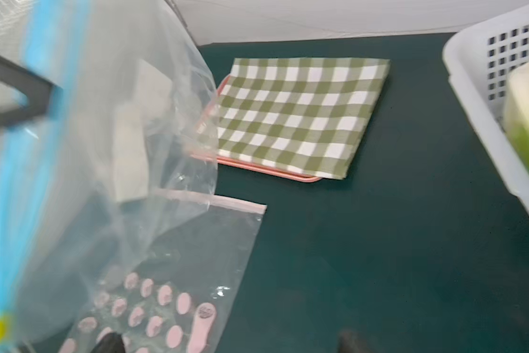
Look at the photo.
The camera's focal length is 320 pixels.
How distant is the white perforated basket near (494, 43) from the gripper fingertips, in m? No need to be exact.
0.44
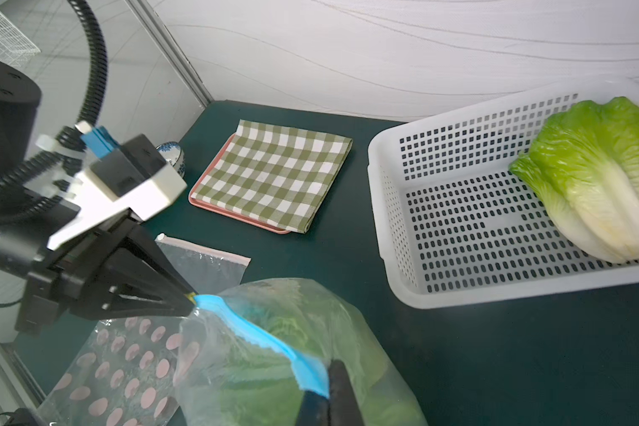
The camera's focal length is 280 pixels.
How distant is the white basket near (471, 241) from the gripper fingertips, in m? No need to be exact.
0.40
